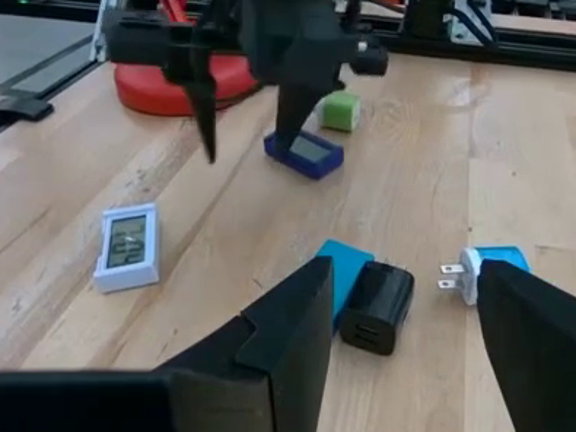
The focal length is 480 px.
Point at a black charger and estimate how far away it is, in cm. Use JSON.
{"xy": [374, 314], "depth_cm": 24.7}
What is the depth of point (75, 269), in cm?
30.2
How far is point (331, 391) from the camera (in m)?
0.244
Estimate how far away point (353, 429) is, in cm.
22.9
